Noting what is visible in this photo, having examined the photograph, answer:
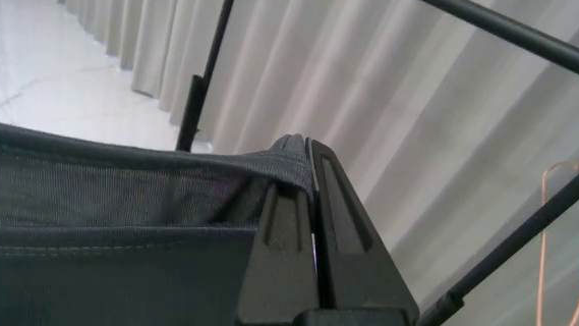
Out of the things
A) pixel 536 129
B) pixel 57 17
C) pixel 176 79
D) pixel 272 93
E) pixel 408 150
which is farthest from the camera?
pixel 57 17

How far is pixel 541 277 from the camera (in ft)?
3.236

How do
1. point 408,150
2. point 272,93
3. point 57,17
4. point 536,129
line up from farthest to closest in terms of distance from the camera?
1. point 57,17
2. point 272,93
3. point 408,150
4. point 536,129

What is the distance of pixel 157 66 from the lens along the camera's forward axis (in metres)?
1.989

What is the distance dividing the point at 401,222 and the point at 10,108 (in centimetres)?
184.3

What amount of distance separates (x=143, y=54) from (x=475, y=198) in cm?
193.0

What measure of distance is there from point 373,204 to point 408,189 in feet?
0.488

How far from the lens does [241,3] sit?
1.489 meters

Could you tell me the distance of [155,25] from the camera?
1.908 meters

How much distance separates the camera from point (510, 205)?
99.2 cm

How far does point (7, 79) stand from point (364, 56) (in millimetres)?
1841

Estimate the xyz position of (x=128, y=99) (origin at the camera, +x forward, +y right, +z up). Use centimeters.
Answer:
(195.8, -98.6, 38.9)

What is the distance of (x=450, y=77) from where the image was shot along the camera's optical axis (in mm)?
1034

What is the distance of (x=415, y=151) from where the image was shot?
1150mm

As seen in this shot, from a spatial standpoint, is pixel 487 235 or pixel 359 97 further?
pixel 359 97

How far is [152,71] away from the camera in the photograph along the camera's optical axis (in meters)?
2.012

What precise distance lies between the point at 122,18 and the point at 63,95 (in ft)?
2.148

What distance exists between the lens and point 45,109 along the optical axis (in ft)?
5.281

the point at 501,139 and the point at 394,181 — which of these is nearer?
the point at 501,139

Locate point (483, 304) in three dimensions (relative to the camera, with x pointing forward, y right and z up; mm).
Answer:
(1097, 633, -461)

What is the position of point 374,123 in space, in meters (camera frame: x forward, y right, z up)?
(1.233, 0.314, 0.146)

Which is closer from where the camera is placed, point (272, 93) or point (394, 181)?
point (394, 181)

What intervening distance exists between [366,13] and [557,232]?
0.888 meters
